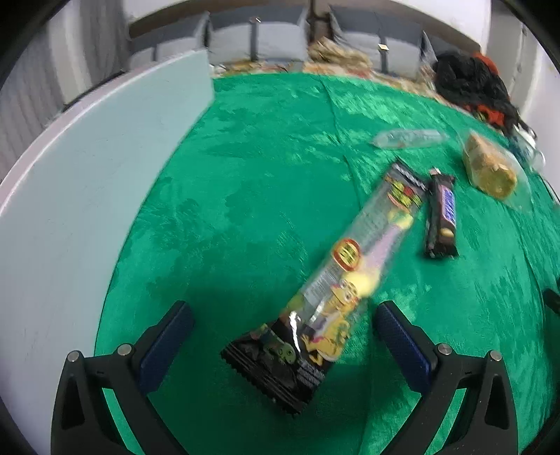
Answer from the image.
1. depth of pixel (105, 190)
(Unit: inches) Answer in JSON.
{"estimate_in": 4}
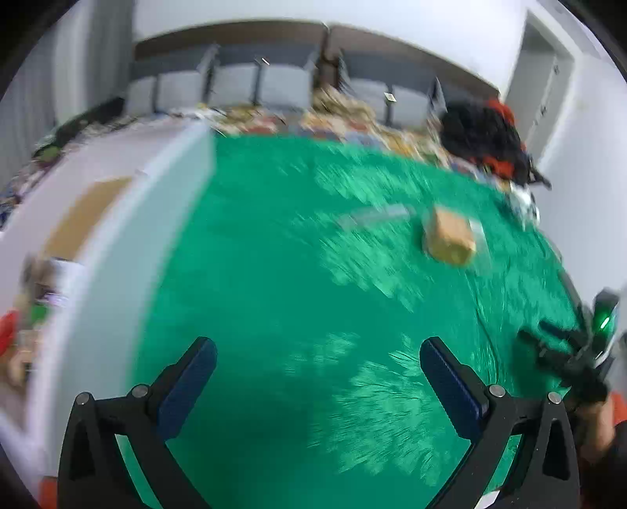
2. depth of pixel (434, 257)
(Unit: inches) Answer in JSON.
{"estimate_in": 12}
